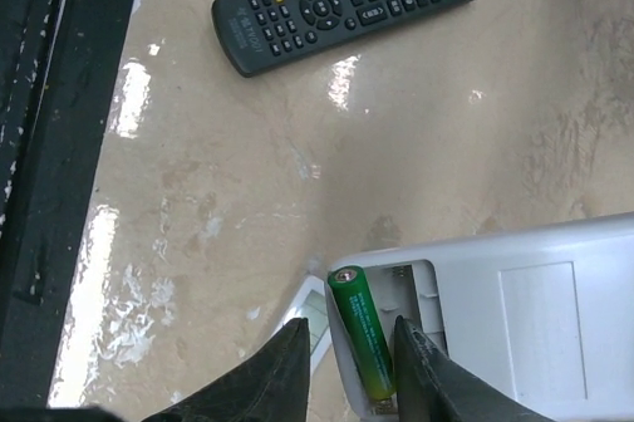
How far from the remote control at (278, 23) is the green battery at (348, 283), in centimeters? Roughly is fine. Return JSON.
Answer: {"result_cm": 23}
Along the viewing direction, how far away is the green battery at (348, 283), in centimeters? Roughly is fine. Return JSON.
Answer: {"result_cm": 13}
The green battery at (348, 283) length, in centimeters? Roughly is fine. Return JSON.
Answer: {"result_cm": 4}
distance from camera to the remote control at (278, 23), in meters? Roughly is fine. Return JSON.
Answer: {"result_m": 0.29}
